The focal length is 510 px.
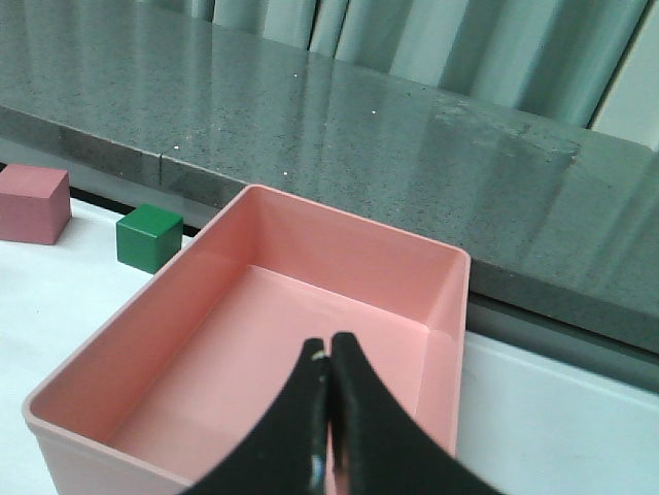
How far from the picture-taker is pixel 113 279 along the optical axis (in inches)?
20.59

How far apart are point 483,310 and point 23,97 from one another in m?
0.59

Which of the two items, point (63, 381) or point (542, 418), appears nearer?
point (63, 381)

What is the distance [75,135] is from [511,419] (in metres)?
0.54

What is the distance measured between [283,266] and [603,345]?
0.35 meters

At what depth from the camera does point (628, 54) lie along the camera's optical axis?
0.97m

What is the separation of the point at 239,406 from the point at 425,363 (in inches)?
7.36

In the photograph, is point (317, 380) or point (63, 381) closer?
point (317, 380)

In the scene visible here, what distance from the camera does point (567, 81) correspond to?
3.422 feet

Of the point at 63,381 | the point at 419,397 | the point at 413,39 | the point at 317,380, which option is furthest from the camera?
the point at 413,39

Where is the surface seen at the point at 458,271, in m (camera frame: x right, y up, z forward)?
(0.130, -0.035, 0.499)

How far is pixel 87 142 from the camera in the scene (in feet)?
1.88

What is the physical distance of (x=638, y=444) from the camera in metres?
0.48

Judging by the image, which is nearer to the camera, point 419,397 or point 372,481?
point 372,481

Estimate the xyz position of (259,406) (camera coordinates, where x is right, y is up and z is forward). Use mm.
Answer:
(-55, -142, 422)

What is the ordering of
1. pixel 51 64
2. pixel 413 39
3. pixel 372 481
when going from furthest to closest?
pixel 413 39
pixel 51 64
pixel 372 481

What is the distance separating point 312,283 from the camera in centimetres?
56.9

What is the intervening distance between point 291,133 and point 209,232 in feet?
0.93

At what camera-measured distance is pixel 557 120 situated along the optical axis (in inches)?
42.00

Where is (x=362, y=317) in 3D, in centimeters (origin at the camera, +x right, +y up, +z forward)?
(4.0, -8.8, 54.5)

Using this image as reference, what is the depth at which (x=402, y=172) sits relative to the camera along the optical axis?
0.66 metres

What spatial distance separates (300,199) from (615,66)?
0.81 metres

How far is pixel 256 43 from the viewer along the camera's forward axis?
3.458 ft
